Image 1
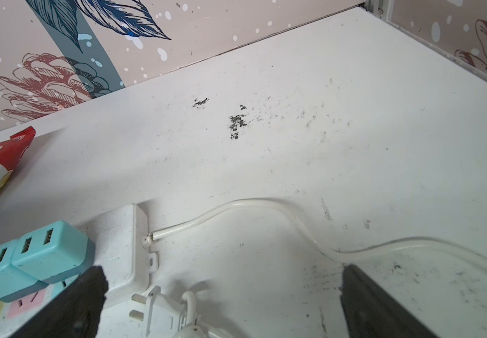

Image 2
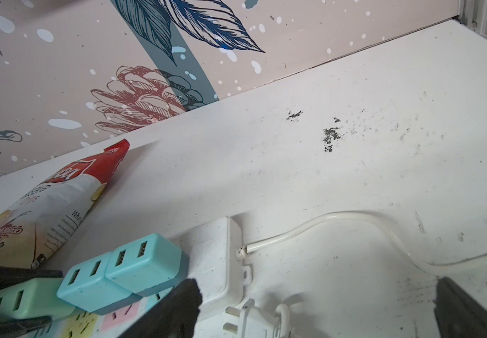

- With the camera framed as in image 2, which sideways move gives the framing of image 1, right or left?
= right
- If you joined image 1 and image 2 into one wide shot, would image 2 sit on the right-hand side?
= no
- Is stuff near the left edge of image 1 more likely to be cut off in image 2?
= no
